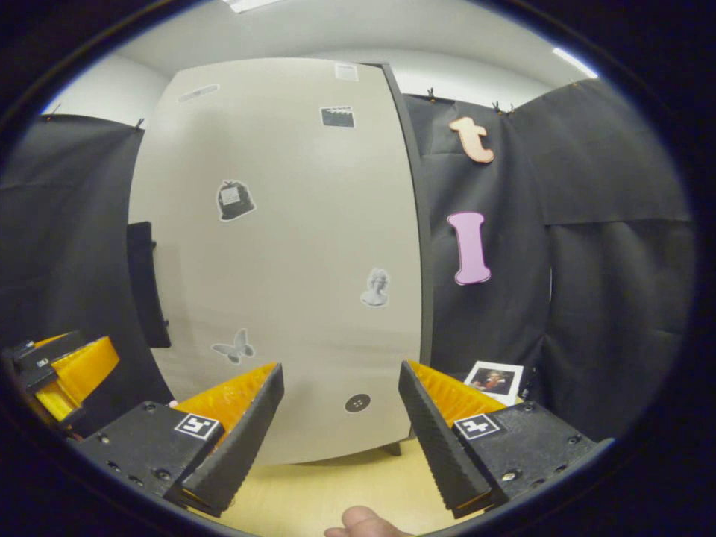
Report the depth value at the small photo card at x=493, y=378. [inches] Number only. 18.7
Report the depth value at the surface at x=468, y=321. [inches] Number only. 27.7
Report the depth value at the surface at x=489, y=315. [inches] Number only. 28.0
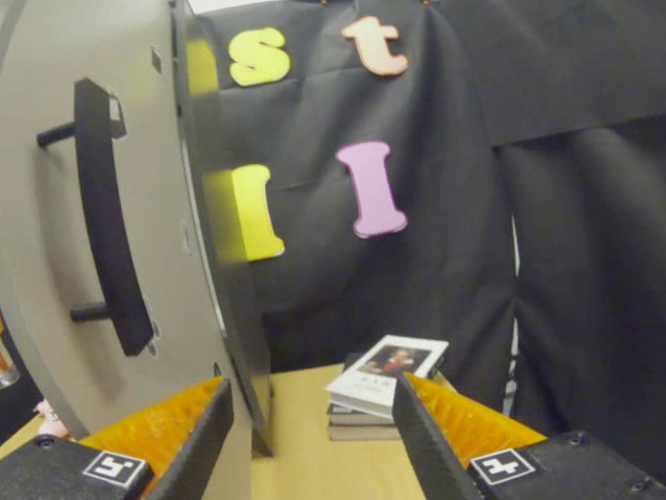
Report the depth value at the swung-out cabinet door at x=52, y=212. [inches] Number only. 4.5
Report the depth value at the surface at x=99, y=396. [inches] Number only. 4.7
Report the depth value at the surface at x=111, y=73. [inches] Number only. 7.1
